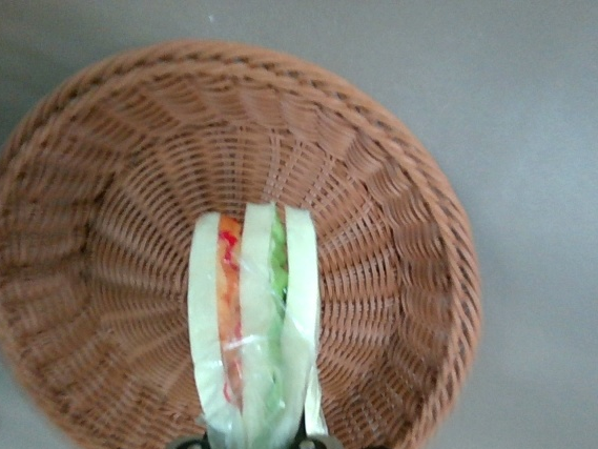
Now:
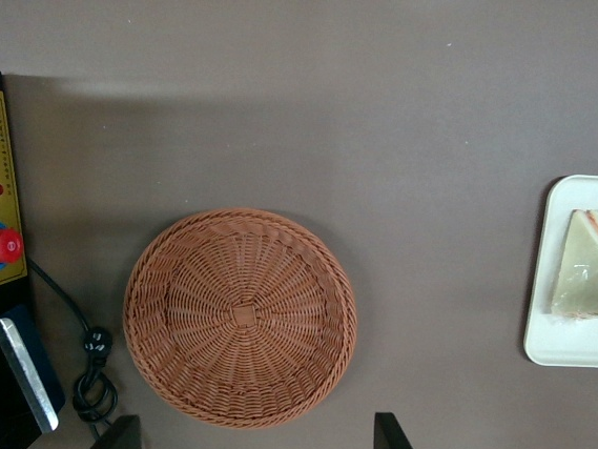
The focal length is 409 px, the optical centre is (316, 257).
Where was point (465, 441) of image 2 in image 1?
out of view
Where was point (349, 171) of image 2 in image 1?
[572, 103]
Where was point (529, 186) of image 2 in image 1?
out of view
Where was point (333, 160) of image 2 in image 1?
[555, 63]
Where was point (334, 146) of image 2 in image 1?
[575, 32]
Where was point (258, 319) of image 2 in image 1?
hidden
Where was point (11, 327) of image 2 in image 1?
out of view
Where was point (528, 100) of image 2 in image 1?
out of view
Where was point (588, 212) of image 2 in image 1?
out of view
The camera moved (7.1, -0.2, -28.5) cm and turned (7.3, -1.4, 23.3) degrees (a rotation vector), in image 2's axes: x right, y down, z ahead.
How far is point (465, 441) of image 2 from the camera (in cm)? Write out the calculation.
In image 1: out of view, so can't triangulate
Estimated depth ≈ 60.8 cm
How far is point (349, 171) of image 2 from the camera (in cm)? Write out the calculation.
In image 1: (572, 103)
Lens distortion: small
Corrected for the turn = (572, 103) rotated by (-7.3, 1.4, -23.3) degrees = (503, 72)
Parallax in x = 503 - 349 = 154 px
Pixels from centre = 503 - 316 = 187 px
Depth = (focal length × move right - pixels from centre × move ahead) / parallax = (409 × 7.1 - 187 × (-28.5)) / 154 = (2903.9 - (-5329.5)) / 154 = 8233.4 / 154 = 53.5 cm
